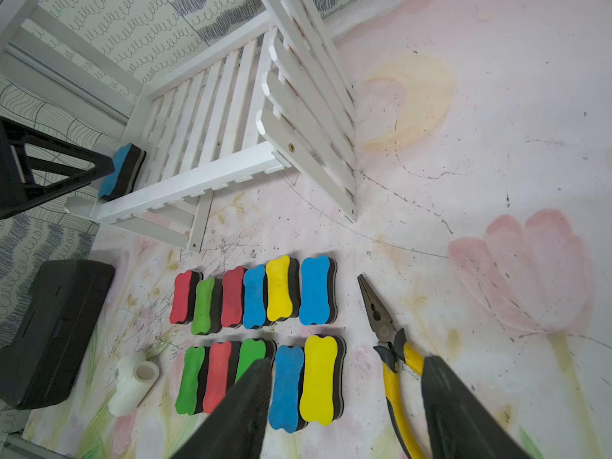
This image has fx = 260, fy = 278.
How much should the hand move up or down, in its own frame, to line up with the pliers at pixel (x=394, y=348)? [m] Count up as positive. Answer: -0.113
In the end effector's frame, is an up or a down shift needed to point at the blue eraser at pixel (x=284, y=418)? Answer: down
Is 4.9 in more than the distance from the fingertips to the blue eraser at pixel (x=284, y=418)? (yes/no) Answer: No
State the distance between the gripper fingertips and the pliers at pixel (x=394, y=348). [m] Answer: 0.160
